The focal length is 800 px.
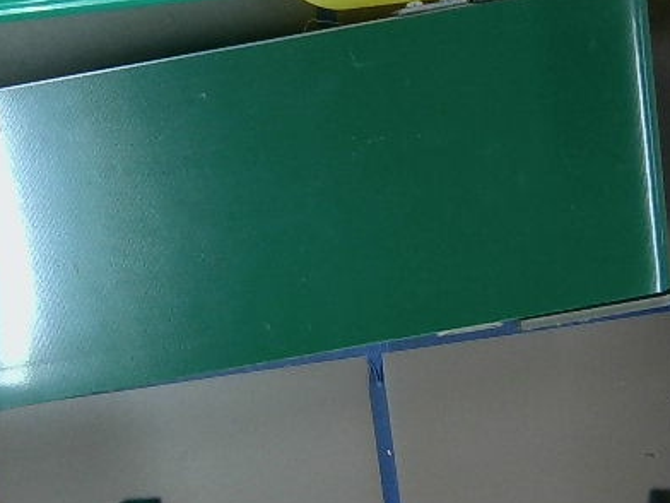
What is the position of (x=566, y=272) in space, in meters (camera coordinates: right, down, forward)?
(0.110, 0.010, 0.378)

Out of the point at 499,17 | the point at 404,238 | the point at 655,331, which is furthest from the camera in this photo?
the point at 655,331

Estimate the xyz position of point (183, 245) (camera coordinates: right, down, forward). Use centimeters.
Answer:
(-7.1, -0.3, 37.4)

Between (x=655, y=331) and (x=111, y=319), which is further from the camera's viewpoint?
(x=655, y=331)

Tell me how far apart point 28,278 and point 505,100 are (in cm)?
23.7

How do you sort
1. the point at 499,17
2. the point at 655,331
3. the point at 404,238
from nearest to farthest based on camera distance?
the point at 499,17 → the point at 404,238 → the point at 655,331

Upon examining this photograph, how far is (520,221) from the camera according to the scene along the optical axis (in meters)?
0.372

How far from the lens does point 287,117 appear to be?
359mm

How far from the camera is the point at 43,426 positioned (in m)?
0.473

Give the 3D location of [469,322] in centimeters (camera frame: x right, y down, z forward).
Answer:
(6.5, 3.4, 38.4)

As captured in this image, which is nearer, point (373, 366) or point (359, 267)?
point (359, 267)

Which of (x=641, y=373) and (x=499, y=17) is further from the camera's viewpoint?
(x=641, y=373)

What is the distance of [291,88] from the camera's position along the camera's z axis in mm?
356

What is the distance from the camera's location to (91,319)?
15.04 inches

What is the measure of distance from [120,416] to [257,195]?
0.605 ft

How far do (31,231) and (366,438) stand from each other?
22.8 centimetres

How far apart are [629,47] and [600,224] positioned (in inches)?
3.23

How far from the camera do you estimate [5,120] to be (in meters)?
0.359

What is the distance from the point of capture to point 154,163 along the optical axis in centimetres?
36.4

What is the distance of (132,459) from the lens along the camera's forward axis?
0.480 m

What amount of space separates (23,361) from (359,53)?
0.713 feet

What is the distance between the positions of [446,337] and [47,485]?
0.255m

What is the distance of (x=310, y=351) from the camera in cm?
38.6
